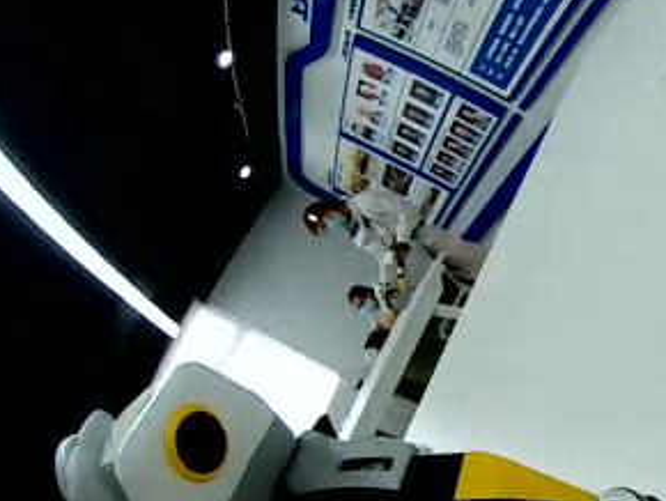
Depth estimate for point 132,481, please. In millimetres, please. 135 millimetres
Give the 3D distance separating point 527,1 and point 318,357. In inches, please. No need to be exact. 125 inches
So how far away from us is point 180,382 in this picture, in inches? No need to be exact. 6 inches
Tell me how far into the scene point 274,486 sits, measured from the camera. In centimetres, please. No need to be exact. 17 centimetres
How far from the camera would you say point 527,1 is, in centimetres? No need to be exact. 201 centimetres
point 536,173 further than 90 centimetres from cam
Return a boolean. false
